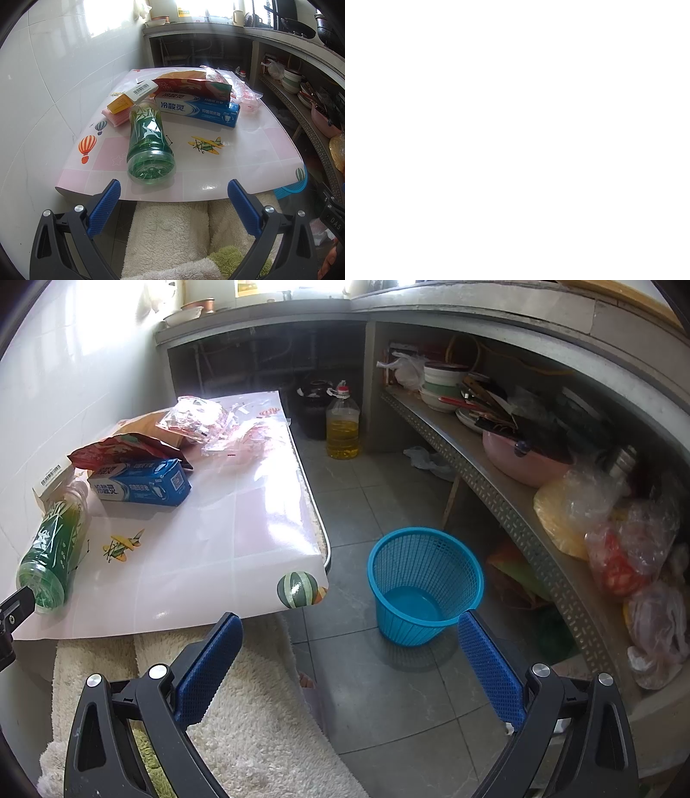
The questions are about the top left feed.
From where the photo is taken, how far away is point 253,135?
10.03 inches

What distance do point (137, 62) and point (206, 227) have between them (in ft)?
3.53

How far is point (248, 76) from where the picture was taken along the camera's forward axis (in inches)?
42.15

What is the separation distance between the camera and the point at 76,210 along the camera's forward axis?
2.27 inches

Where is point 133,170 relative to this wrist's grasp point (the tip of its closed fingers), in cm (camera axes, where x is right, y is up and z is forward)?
(-5.5, -0.2, 5.1)

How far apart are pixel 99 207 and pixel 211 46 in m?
1.73

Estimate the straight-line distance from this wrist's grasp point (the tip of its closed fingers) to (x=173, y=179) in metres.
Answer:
0.09

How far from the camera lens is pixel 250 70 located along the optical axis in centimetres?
115.8

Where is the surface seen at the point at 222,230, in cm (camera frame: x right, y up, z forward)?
(8.7, -15.3, 18.6)

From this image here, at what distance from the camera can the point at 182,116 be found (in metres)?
0.33

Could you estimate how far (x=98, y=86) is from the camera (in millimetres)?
468

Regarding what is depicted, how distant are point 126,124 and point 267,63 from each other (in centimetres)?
120.5

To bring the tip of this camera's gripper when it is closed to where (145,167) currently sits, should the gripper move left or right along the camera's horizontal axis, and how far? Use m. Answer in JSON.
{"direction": "left", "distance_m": 0.037}

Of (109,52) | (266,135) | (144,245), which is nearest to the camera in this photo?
(144,245)

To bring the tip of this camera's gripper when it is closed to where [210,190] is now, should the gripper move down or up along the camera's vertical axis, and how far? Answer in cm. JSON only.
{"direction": "down", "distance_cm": 4.0}

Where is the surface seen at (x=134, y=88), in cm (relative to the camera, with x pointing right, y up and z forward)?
(-7.9, 11.6, 24.8)

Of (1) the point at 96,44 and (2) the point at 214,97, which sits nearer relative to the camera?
(2) the point at 214,97

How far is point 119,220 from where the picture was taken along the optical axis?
0.60 m

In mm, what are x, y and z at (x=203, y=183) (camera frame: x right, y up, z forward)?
(50, -66, 209)

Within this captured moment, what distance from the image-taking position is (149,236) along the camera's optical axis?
0.18 meters

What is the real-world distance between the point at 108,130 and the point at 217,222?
1.141 ft

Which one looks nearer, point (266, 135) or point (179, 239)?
point (179, 239)

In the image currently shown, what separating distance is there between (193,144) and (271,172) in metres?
0.17

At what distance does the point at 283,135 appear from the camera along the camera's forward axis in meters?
0.24

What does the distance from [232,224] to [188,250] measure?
8.6 centimetres

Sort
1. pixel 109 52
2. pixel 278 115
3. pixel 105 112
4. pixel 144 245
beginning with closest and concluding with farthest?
pixel 144 245, pixel 105 112, pixel 109 52, pixel 278 115

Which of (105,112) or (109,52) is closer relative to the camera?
(105,112)
